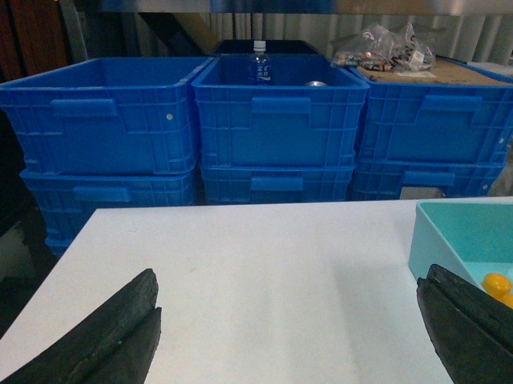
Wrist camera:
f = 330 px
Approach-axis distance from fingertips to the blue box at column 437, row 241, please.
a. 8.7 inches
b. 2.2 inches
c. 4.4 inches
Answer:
a
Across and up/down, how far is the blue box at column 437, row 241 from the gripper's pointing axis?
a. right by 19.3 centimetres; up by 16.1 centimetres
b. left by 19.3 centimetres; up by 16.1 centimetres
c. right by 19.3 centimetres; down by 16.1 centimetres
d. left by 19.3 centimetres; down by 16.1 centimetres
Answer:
c
